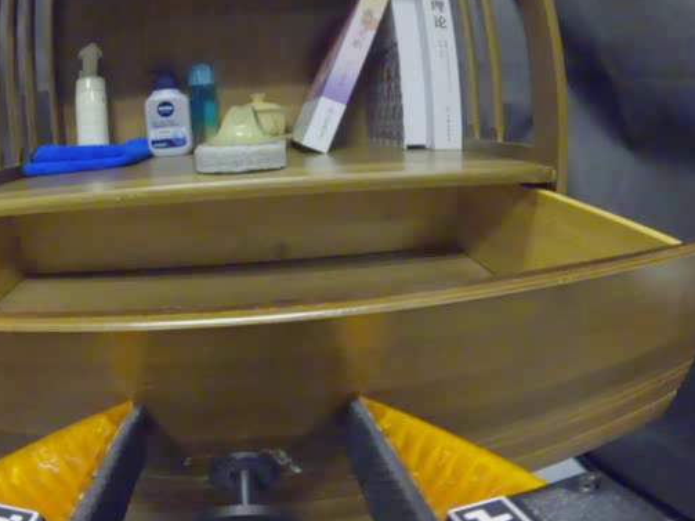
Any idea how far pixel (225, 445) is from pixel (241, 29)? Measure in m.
0.620 meters or so.
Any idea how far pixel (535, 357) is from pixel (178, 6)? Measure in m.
0.658 meters or so.
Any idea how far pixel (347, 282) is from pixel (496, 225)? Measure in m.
0.158 meters or so.
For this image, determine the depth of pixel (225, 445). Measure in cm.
I'd estimate 14.3 centimeters.
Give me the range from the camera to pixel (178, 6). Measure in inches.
I'd say 20.1 inches.
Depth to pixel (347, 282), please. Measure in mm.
About 421 millimeters.
